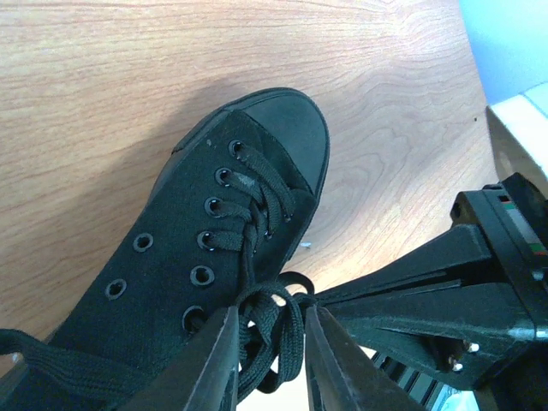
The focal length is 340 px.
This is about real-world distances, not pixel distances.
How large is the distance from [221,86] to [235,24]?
0.050m

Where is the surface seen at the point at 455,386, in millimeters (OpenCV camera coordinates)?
(86, 83, 153)

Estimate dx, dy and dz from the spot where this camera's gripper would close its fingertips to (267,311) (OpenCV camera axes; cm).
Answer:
(-0.2, 0.1, 2.0)

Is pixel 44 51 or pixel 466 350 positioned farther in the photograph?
pixel 44 51

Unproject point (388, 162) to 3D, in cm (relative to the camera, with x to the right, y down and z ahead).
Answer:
(11.5, -4.4, 32.6)

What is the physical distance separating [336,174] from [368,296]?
0.480 feet

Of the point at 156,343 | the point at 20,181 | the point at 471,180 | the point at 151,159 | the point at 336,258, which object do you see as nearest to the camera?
the point at 156,343

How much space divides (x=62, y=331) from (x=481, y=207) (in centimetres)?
17.4

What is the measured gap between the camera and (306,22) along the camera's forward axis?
0.274 m

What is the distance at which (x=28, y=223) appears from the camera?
0.142 m

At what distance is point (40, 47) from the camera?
152 millimetres

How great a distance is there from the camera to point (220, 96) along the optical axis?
0.695ft

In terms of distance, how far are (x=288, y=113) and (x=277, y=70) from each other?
0.262 ft

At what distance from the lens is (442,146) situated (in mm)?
408

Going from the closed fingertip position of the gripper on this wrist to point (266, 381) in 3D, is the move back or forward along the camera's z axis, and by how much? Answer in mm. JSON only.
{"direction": "forward", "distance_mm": 35}

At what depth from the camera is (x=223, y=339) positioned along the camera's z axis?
72 millimetres

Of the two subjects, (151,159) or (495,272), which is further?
(151,159)

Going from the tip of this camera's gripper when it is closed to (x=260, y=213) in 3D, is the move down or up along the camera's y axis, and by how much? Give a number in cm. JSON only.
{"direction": "up", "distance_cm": 3.1}

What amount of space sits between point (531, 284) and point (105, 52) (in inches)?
8.49

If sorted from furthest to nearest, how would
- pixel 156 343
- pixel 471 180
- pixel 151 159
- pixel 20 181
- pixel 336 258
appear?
pixel 471 180 → pixel 336 258 → pixel 151 159 → pixel 20 181 → pixel 156 343

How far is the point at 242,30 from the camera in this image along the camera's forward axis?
23.0cm

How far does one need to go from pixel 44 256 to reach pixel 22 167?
4.0 centimetres

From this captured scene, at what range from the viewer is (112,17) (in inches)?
6.89

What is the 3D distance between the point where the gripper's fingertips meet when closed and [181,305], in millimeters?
43

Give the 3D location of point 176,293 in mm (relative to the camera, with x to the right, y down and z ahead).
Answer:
(-35, 32, 124)

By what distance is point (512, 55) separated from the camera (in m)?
0.542

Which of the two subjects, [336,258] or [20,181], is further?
[336,258]
